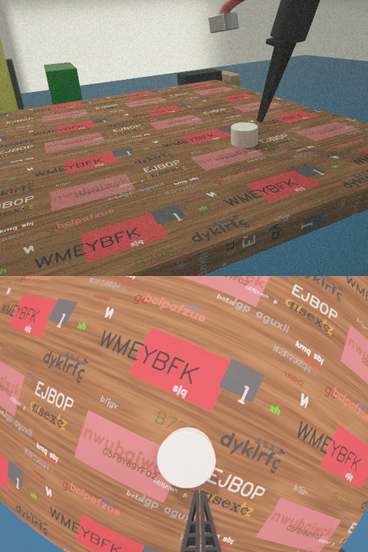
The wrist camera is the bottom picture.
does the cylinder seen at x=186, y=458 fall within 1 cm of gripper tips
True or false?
false
